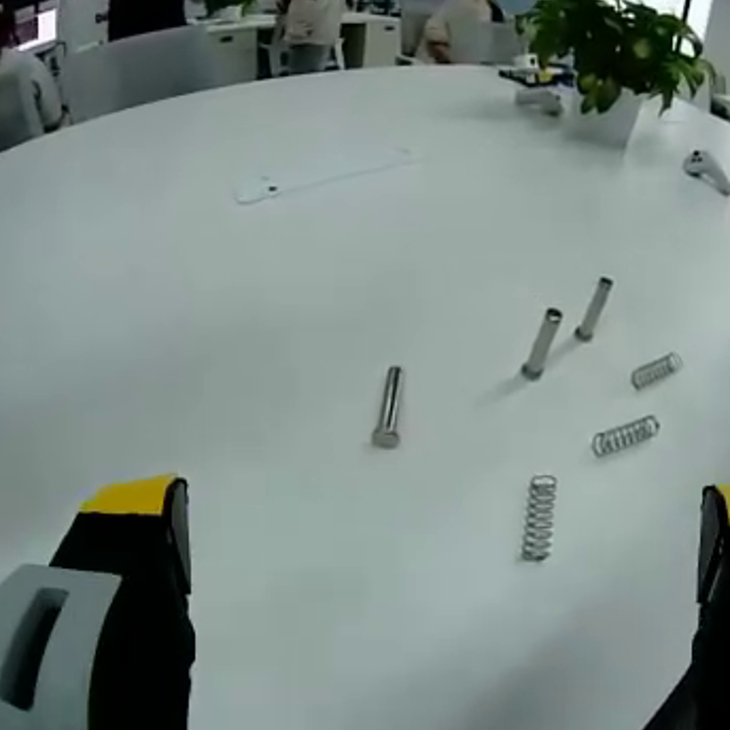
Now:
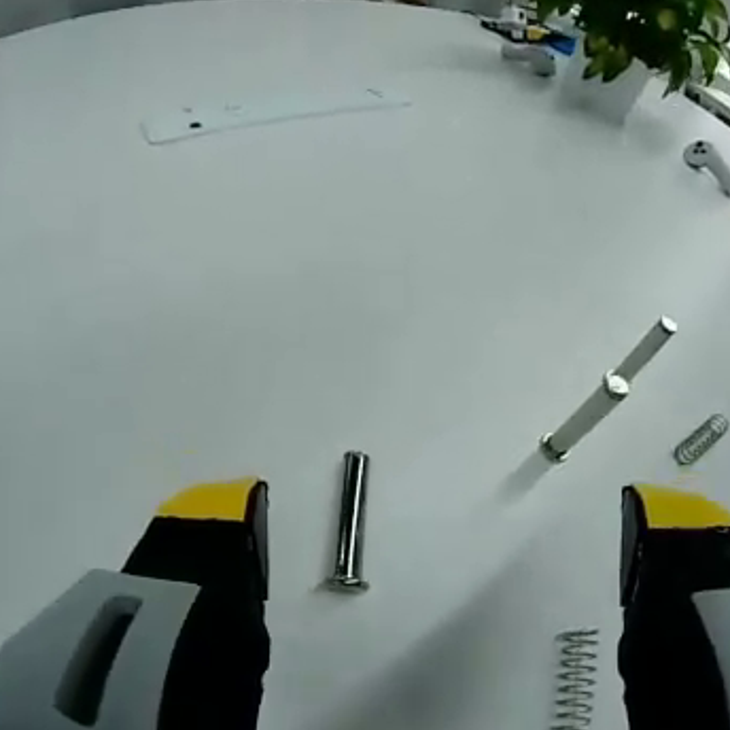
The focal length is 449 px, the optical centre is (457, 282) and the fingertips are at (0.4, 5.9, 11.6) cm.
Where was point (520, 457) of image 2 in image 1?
[508, 375]
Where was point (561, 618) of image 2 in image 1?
[530, 475]
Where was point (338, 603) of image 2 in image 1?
[382, 451]
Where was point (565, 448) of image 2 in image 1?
[539, 370]
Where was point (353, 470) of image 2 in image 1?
[395, 377]
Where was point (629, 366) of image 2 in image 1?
[589, 316]
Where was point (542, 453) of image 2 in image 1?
[522, 373]
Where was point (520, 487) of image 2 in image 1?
[507, 392]
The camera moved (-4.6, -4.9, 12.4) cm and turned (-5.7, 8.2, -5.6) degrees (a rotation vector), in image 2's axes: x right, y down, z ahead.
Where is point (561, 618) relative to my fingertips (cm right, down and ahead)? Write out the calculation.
Match in image 1: (530, 475)
Lens distortion: too large to triangulate
Depth: about 14.9 cm
Right of the camera: about 4.4 cm
Down from the camera: about 14.4 cm
Offset = (right, down, depth) - fingertips = (4.4, 14.4, 14.9) - (0.4, 5.9, 11.6) = (4.0, 8.5, 3.3) cm
Between the fingers? no
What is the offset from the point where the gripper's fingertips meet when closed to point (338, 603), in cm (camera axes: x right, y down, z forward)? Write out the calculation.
Match in image 1: (382, 451)
Lens distortion: too large to triangulate
Depth: about 13.3 cm
Right of the camera: about -4.5 cm
Down from the camera: about 12.1 cm
Offset = (right, down, depth) - fingertips = (-4.5, 12.1, 13.3) - (0.4, 5.9, 11.6) = (-4.9, 6.2, 1.7) cm
Between the fingers? no
